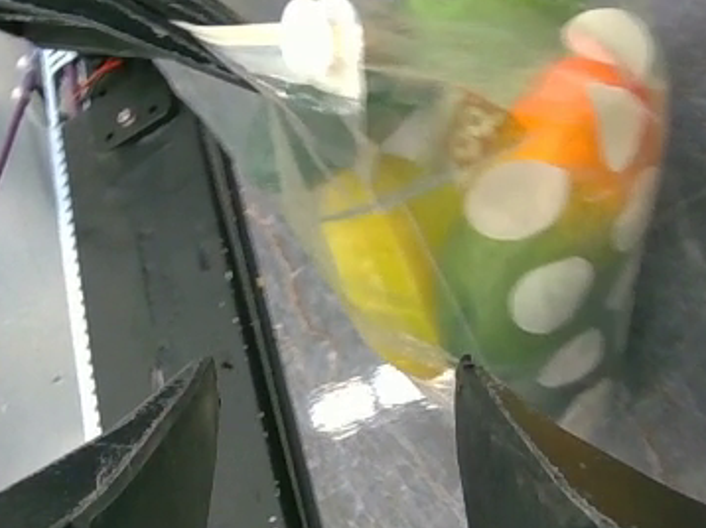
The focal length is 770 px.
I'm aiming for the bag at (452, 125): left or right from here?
right

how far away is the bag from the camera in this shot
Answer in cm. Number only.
22.2

